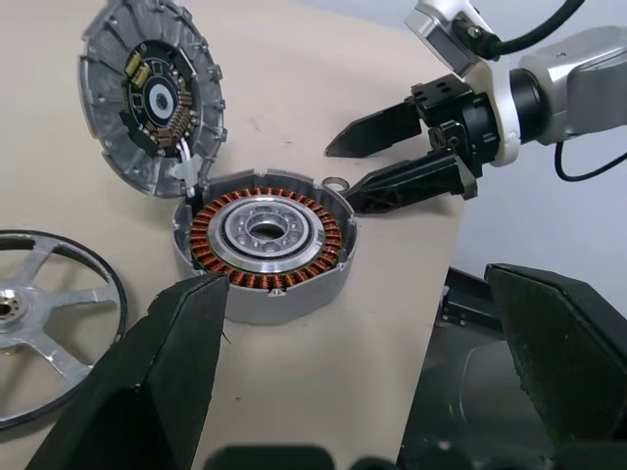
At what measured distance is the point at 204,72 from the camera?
0.199 meters

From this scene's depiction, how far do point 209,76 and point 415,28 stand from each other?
0.367 ft

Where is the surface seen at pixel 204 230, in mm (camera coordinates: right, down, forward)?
(-54, -3, 187)

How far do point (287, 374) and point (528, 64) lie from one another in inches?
8.84

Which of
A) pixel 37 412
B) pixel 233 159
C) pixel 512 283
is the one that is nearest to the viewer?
pixel 512 283

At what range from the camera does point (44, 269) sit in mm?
178

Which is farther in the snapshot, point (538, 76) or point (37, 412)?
point (538, 76)

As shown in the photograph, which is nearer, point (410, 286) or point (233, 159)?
point (410, 286)

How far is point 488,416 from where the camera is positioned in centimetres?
31.0

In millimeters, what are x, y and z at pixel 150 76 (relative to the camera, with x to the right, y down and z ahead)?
(-73, -71, 170)

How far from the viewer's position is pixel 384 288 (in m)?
0.205

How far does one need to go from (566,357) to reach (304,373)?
11.2cm

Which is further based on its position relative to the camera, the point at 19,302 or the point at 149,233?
the point at 149,233

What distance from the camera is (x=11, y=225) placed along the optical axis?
0.195 meters

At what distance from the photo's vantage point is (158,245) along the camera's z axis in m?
0.202

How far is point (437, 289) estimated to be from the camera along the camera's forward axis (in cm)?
21.0

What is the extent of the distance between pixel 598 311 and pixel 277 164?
0.748 feet

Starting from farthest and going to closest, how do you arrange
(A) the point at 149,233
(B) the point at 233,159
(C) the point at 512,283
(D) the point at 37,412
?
1. (B) the point at 233,159
2. (A) the point at 149,233
3. (D) the point at 37,412
4. (C) the point at 512,283

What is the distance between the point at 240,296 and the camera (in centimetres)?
16.0

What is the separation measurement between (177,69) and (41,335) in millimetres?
129

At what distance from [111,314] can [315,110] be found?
9.48 inches

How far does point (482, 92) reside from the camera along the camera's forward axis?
0.732 ft

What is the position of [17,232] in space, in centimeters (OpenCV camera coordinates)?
(-12.3, -0.2, 15.8)
